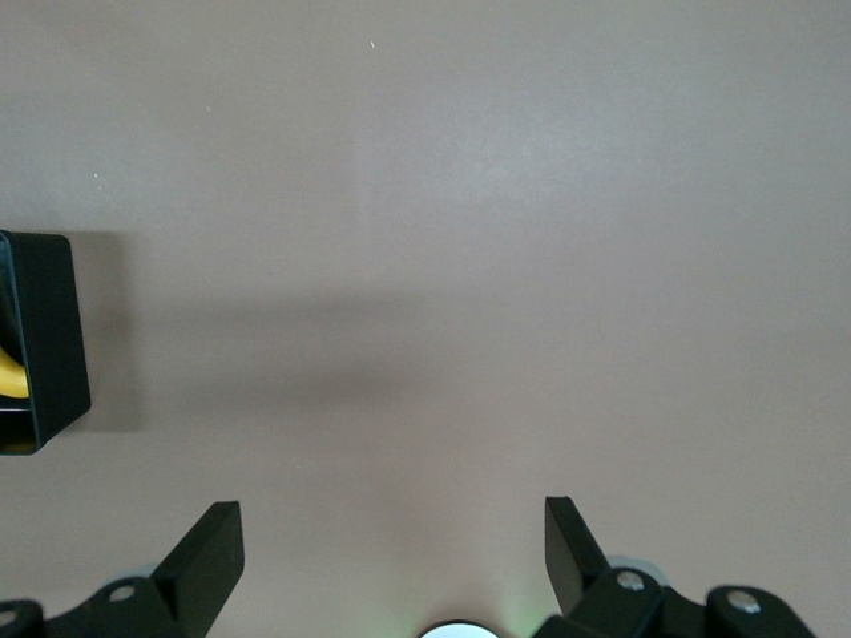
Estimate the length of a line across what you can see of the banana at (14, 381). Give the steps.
Actual span ≈ 4.6 cm
Endpoints: (14, 359), (14, 398)
Span in pixels = 398 − 359 = 39 px
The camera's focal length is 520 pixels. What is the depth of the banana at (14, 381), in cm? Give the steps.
Distance = focal length × actual span / span in pixels = 520 × 4.6 / 39 = 61.3 cm
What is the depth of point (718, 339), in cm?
62.5
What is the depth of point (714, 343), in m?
0.626
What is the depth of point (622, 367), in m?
0.634
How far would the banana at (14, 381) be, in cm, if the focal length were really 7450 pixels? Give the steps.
Distance = focal length × actual span / span in pixels = 7450 × 4.6 / 39 = 878.7 cm
